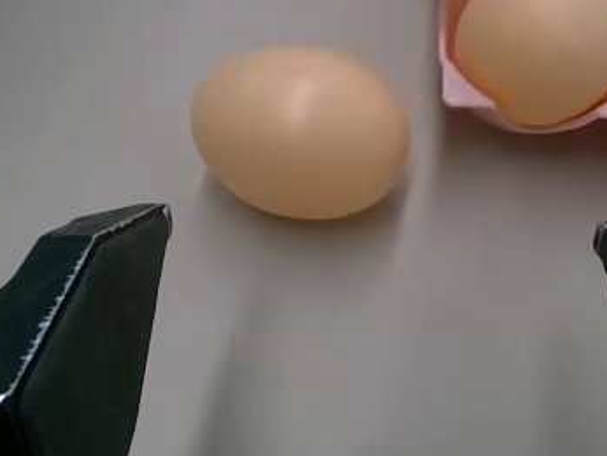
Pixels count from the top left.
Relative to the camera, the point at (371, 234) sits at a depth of 6.5 inches.
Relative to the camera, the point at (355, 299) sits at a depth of 6.2 inches.
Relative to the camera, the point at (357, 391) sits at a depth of 5.8 inches.
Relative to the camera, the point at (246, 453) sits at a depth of 5.7 inches.
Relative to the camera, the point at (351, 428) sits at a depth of 5.7 inches.
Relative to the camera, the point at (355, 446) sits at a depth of 5.7 inches.
